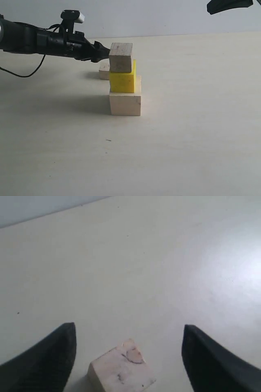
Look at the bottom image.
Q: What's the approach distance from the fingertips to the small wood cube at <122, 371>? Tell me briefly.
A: 1.5 centimeters from the fingertips.
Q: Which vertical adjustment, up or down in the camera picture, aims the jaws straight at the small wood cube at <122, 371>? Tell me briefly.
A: Down, in its own frame.
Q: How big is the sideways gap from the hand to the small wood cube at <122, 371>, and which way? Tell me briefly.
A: Approximately 0.7 centimeters to the left.
